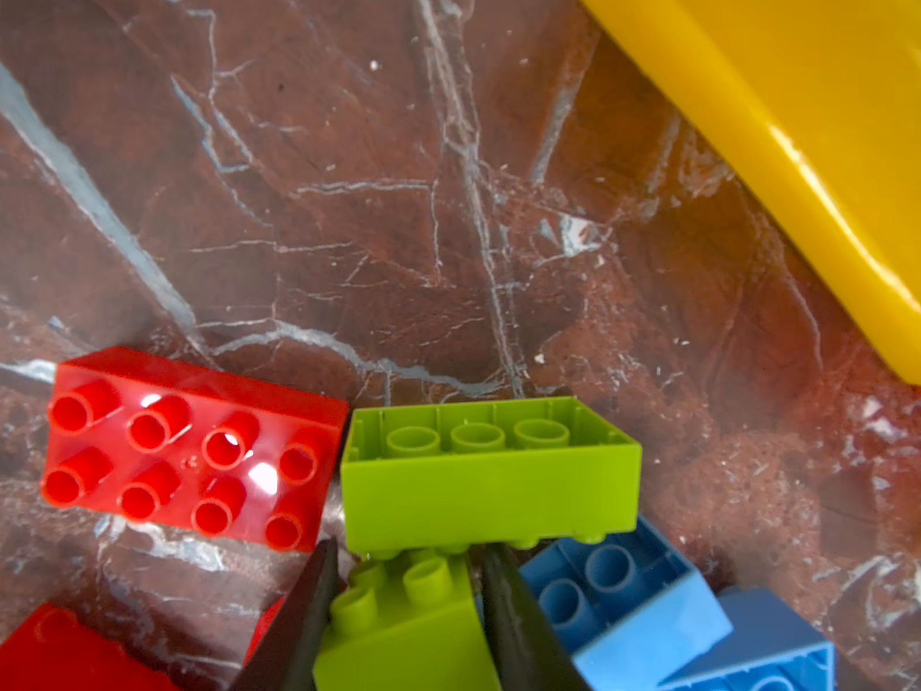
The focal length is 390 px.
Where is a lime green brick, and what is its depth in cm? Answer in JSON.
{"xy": [514, 471], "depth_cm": 8.3}
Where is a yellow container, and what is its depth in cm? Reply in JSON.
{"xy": [820, 84], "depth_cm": 6.7}
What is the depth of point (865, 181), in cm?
7.2
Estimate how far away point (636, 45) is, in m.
0.074
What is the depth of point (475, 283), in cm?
10.7
